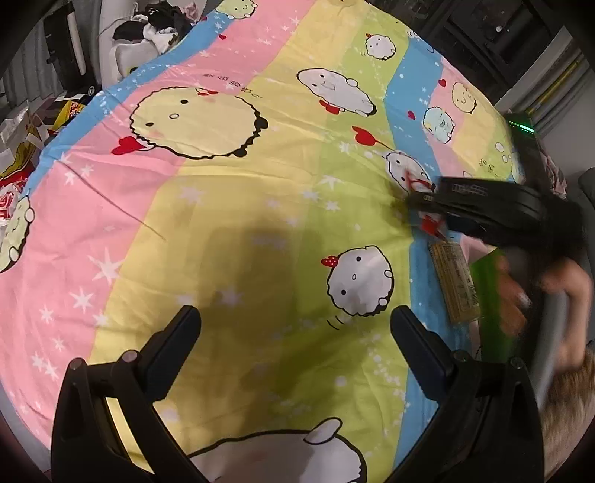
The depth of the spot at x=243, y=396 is 11.4 centimeters.
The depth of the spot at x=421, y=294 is 20.6 centimeters.
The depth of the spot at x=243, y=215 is 17.4 centimeters.
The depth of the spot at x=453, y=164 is 40.9 centimeters.
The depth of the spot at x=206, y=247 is 15.2 centimeters.
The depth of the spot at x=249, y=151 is 20.4 centimeters.
